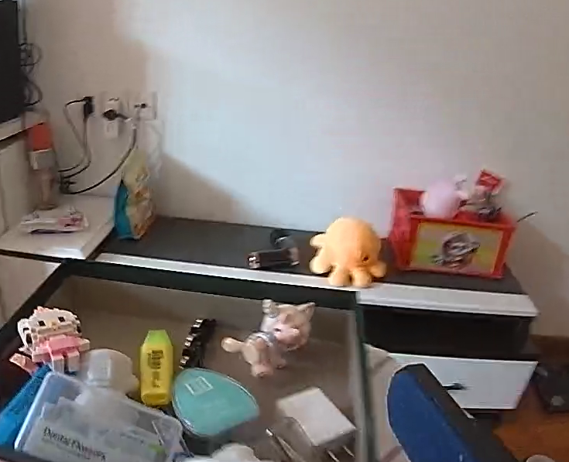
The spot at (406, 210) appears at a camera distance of 127.4 cm.
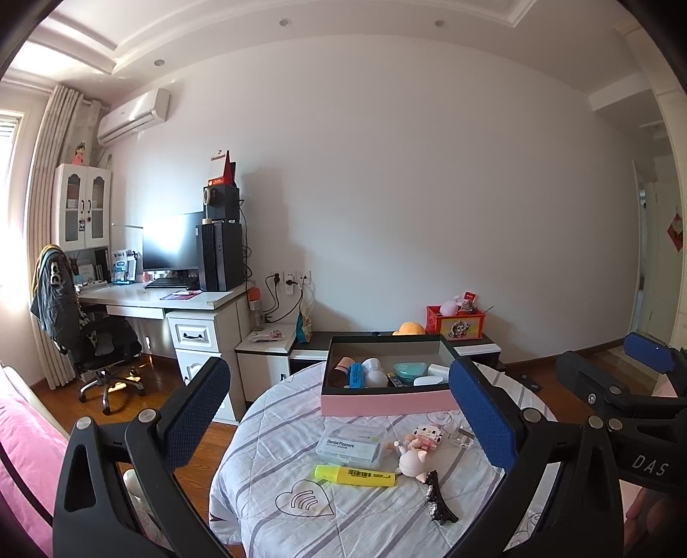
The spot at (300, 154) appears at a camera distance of 151.7 cm.
